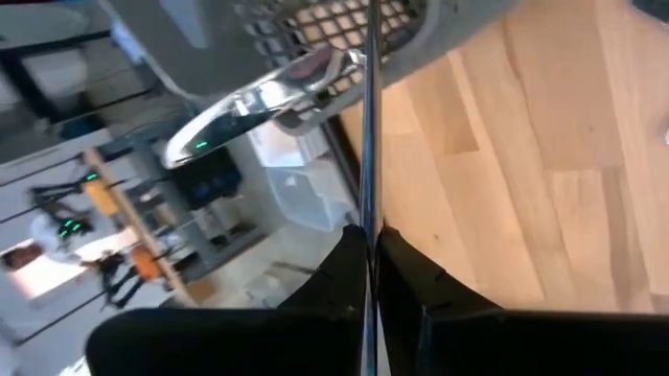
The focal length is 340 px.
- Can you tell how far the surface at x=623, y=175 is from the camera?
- Roughly 22 centimeters
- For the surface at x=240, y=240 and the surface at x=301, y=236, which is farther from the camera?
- The surface at x=240, y=240
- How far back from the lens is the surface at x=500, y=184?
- Roughly 29 centimeters
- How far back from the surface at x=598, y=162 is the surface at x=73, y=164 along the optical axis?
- Roughly 249 centimeters
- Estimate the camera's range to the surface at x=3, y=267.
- Roughly 252 centimeters
